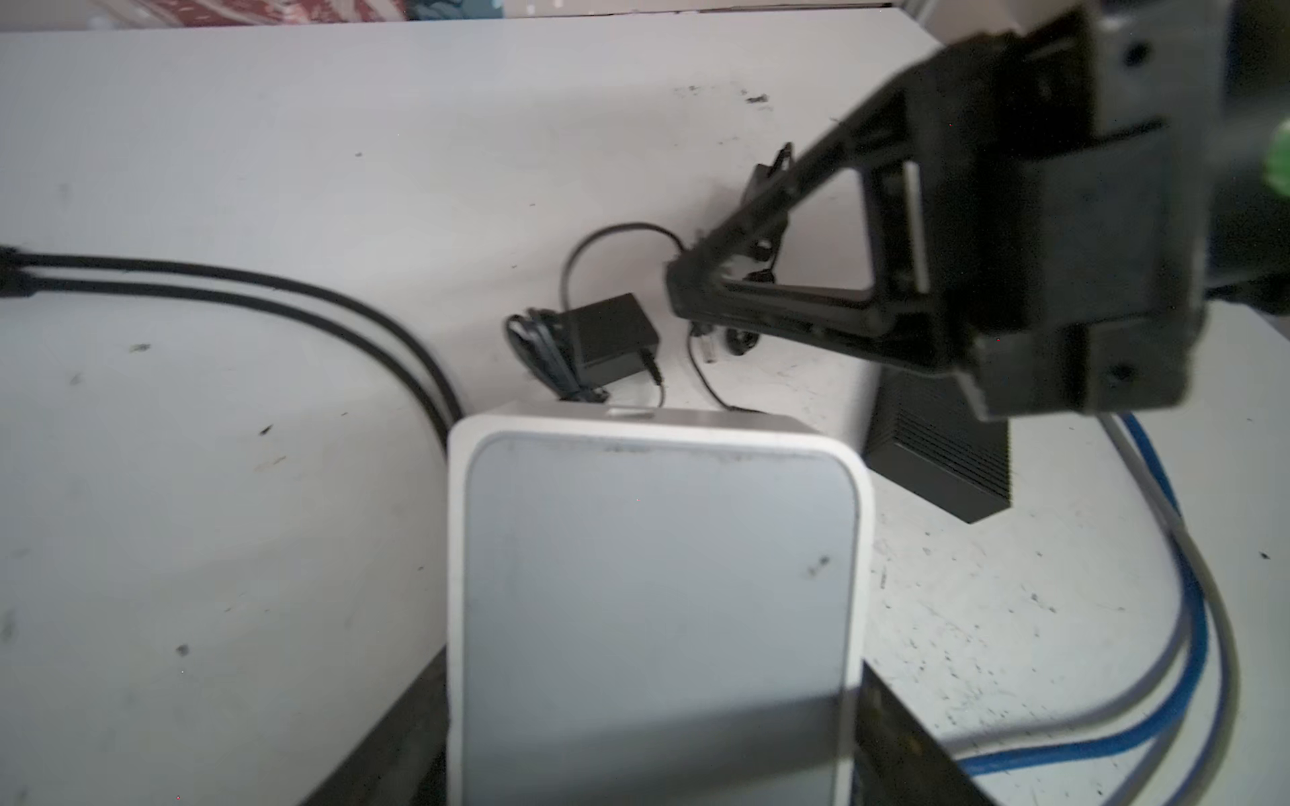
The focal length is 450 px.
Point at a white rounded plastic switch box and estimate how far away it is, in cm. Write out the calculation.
Position in the image: (660, 541)
Opposite edges: (449, 603), (865, 603)
Size in pixels = 865 - 449 = 416 px
Actual size ~ 6.8 cm
Distance from the camera = focal length * actual size / size in pixels = 450 * 6.8 / 416 = 7.4 cm
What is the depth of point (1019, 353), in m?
0.087
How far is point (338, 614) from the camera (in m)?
0.176
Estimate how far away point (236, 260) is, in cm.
24.0
